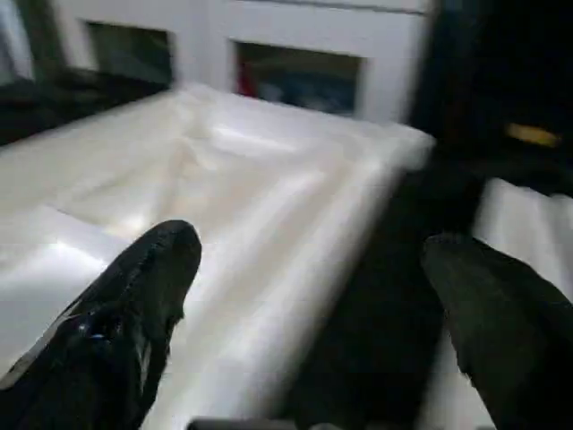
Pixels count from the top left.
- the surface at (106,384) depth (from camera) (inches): 2.5
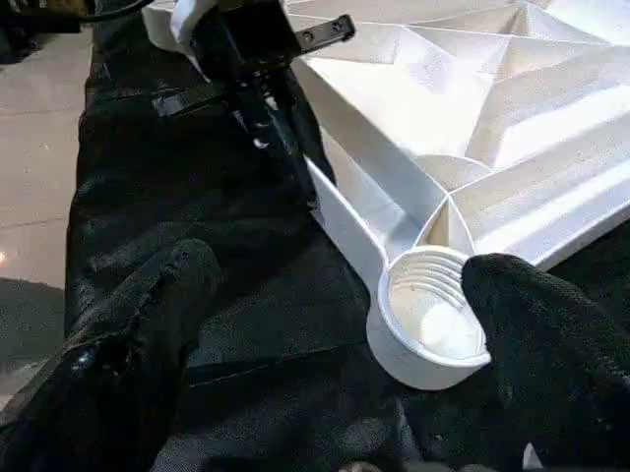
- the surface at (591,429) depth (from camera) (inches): 2.3
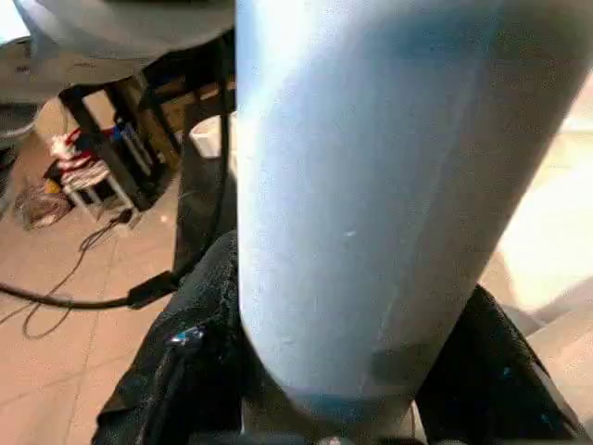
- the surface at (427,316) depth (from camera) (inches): 2.4
